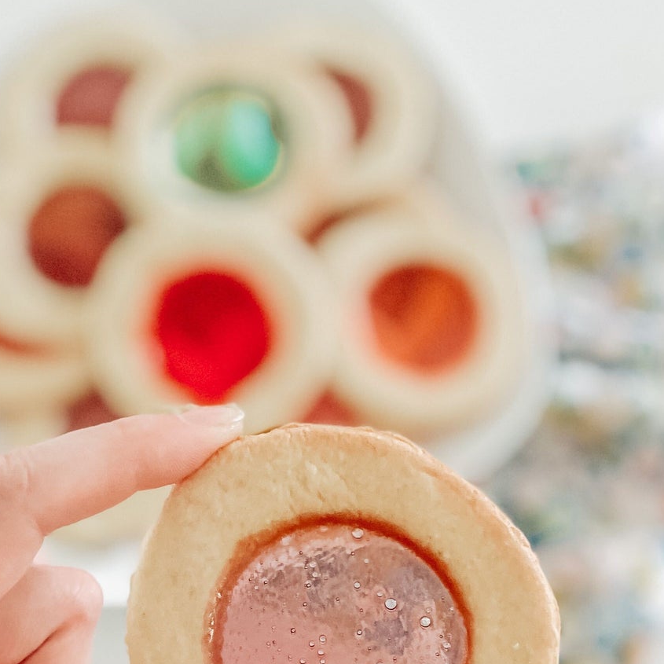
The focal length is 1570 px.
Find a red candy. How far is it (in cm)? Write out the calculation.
Location: (210, 333)
Endpoints: (207, 269), (214, 402)
Size in pixels = √((214 − 207)² + (402 − 269)²) = 133 px
True size ≈ 3.8 cm
Depth = focal length × true size ÷ size in pixels = 1570 × 3.8 ÷ 133 = 44.9 cm
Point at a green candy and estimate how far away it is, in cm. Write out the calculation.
Location: (228, 140)
Endpoints: (174, 128), (282, 152)
Size in pixels = √((282 − 174)² + (152 − 128)²) = 111 px
True size ≈ 3.3 cm
Depth = focal length × true size ÷ size in pixels = 1570 × 3.3 ÷ 111 = 46.7 cm
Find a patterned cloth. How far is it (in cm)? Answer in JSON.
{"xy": [632, 388], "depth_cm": 48.3}
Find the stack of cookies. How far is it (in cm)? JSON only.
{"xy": [218, 243], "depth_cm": 44.9}
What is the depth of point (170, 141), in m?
0.47
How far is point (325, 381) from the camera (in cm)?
45.2
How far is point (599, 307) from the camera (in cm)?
49.3
